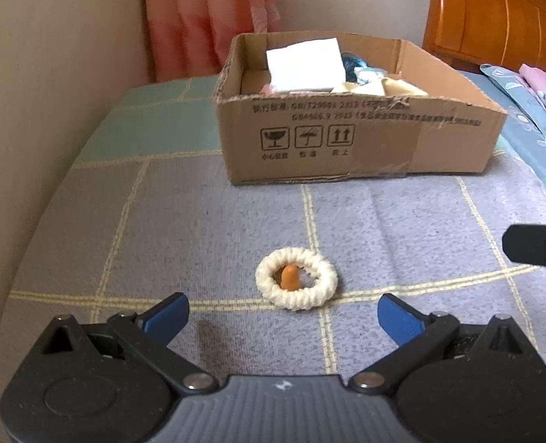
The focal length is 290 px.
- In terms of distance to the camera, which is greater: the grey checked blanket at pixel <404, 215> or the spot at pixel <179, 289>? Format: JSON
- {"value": "grey checked blanket at pixel <404, 215>"}
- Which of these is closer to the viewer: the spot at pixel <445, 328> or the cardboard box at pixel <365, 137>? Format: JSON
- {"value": "spot at pixel <445, 328>"}
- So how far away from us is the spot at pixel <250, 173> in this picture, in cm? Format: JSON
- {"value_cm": 22}
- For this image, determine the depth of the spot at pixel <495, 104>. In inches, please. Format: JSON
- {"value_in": 8}
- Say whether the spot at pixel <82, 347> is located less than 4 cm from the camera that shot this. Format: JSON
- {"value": false}
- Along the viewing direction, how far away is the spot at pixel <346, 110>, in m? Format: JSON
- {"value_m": 0.18}
